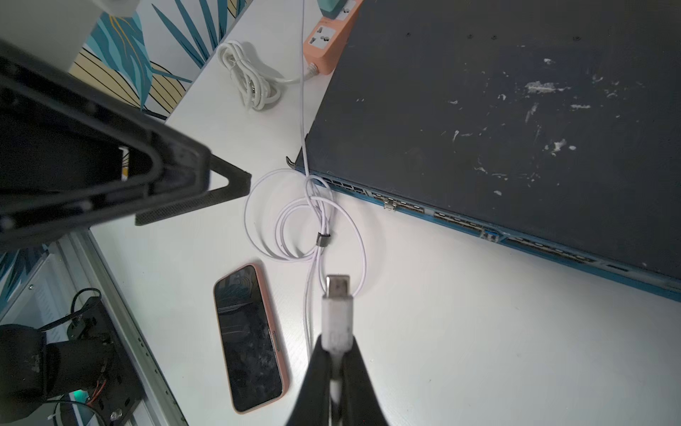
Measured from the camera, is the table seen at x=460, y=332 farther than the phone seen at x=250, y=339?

No.

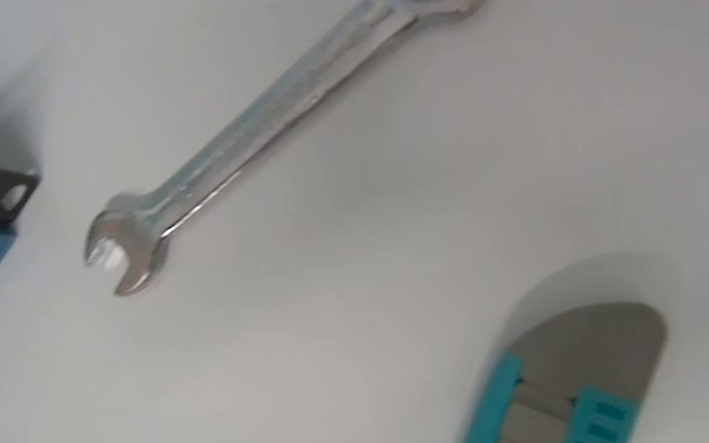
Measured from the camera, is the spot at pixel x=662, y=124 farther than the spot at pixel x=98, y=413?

No.

